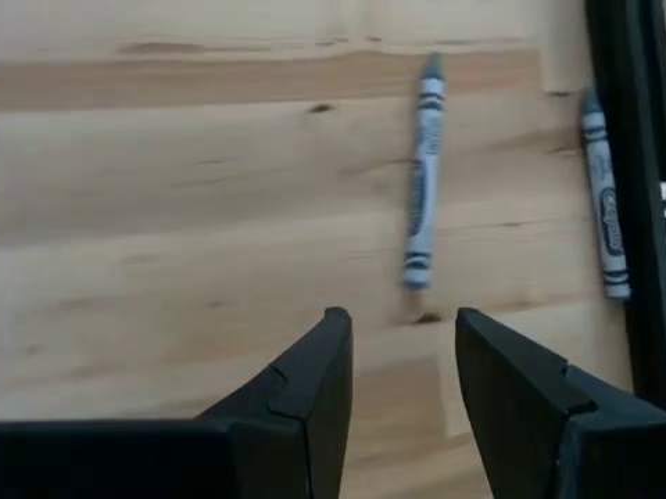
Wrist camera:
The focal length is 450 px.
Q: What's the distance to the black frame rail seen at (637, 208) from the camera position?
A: around 18 cm
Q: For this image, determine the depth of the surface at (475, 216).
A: around 18 cm
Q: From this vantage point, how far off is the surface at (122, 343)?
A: around 16 cm
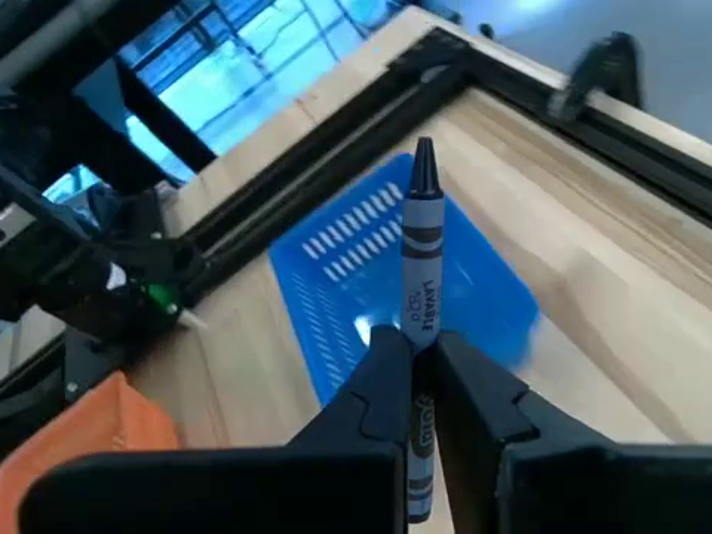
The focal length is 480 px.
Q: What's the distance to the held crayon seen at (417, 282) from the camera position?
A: around 9 cm
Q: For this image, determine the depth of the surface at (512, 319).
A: around 21 cm
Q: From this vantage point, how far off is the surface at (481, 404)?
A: around 7 cm
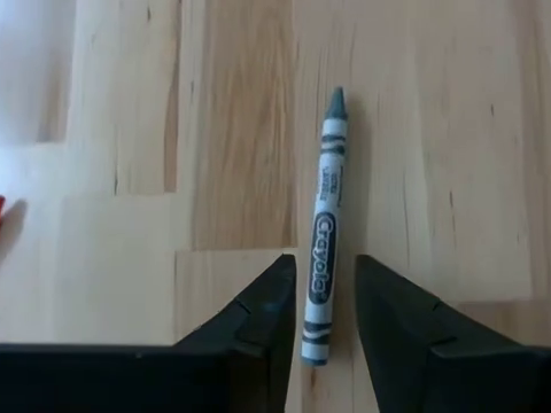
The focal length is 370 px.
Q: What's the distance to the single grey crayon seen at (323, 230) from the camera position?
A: around 12 cm
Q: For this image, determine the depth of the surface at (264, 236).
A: around 13 cm
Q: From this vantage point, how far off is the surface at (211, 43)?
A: around 14 cm
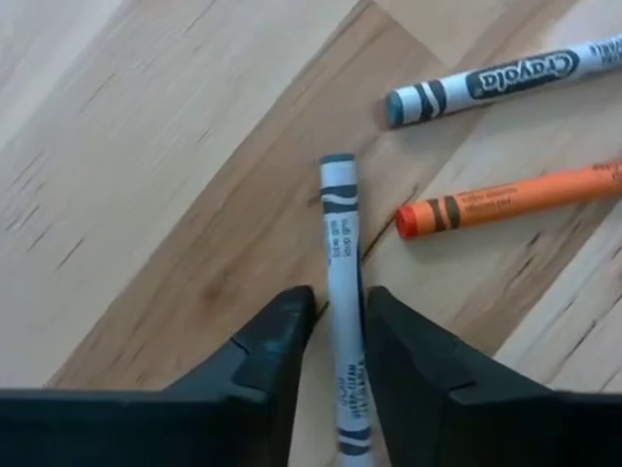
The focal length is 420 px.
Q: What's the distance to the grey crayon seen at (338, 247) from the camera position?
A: around 9 cm
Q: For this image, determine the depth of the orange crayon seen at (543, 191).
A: around 9 cm
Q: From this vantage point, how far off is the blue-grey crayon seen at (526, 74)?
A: around 9 cm
